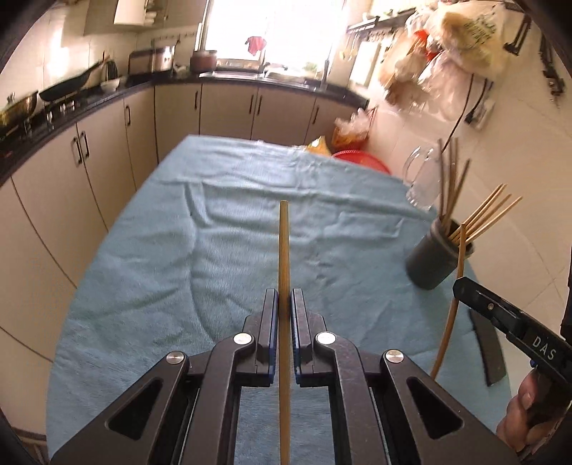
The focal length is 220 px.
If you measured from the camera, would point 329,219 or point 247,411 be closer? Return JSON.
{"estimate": "point 247,411"}
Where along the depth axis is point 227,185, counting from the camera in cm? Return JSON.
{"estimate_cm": 37.1}
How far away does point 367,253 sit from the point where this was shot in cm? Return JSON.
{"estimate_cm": 33.0}
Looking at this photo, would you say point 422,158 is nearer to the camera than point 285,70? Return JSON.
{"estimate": true}
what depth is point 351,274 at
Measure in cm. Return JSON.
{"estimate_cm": 29.2}
